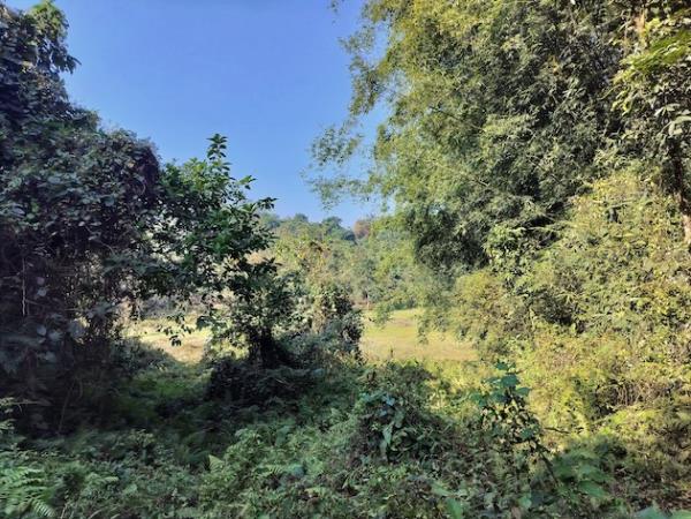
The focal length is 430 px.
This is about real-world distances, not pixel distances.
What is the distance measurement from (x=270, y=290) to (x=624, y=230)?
14.8 feet

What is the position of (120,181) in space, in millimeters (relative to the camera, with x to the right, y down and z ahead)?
(-2406, -831, 4562)

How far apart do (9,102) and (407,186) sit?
651 centimetres

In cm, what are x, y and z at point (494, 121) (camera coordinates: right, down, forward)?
(245, -226, 700)

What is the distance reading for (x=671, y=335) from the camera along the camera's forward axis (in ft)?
13.6

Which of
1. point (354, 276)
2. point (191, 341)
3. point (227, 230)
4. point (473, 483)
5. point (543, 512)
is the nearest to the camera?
point (543, 512)

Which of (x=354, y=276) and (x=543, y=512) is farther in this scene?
(x=354, y=276)

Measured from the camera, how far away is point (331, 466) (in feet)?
9.93

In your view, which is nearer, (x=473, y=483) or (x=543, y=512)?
(x=543, y=512)

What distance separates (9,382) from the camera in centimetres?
400

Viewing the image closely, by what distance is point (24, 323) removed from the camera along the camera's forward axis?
156 inches

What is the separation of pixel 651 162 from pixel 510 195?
2755mm

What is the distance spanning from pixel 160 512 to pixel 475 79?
748 cm

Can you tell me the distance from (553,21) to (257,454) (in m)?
6.22

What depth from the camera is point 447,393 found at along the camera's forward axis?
6148 millimetres

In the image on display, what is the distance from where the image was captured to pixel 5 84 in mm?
4508

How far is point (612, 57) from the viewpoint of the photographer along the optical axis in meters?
5.79

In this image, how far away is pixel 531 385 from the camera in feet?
16.3

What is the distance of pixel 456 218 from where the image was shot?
8.76 metres

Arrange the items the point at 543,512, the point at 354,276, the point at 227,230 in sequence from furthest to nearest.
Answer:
the point at 354,276, the point at 227,230, the point at 543,512

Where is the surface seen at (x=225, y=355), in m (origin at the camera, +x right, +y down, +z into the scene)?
(-1.81, 1.44, 6.41)

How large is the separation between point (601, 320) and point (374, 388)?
9.38 ft

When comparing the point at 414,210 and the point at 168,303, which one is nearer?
the point at 168,303
